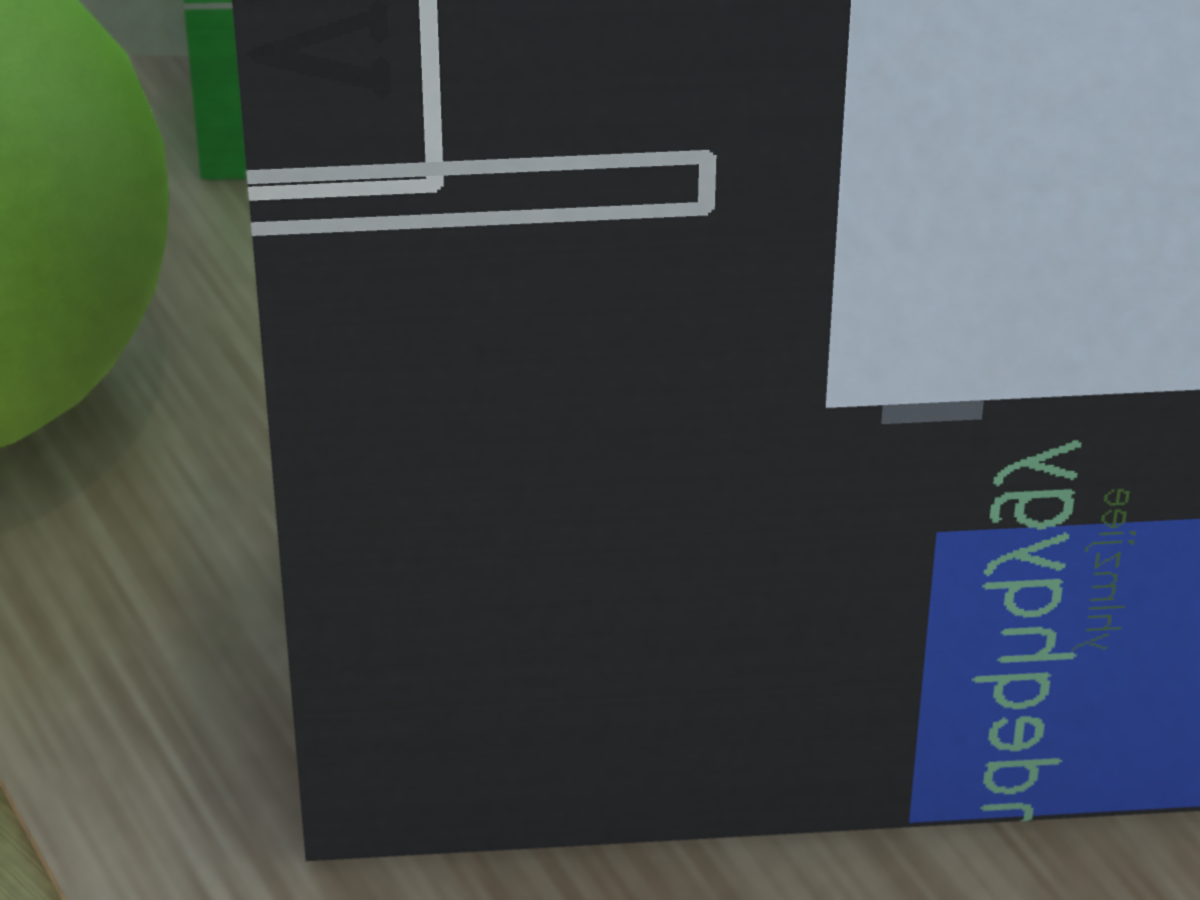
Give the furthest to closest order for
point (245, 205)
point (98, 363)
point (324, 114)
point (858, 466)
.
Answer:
point (245, 205)
point (98, 363)
point (858, 466)
point (324, 114)

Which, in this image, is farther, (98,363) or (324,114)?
(98,363)

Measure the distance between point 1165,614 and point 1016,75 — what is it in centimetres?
8.8

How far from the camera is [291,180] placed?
36.2 centimetres

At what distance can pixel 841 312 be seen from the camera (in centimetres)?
38.0

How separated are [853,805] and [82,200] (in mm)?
135

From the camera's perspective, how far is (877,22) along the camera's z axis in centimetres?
35.4

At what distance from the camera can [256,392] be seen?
508 millimetres

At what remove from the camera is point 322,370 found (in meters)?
0.380

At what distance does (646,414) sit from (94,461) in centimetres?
13.5

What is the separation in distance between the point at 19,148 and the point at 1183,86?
16.9 cm

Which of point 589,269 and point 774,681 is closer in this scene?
point 589,269

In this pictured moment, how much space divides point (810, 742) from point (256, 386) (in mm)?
124

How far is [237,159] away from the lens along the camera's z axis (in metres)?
0.545

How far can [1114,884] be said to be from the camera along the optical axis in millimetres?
434

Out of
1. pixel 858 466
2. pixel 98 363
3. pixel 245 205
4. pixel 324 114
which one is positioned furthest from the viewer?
pixel 245 205

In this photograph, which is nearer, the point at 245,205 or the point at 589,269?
the point at 589,269

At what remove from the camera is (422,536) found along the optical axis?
39.8 cm

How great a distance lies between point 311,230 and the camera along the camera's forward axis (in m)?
0.367

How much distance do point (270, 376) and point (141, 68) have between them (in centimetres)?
20.5

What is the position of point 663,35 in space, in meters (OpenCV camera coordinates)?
(0.007, -0.044, 0.353)

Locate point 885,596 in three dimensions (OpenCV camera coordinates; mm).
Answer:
(35, 18, 411)

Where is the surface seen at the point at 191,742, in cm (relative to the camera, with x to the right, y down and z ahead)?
(-5.6, 4.0, 45.2)
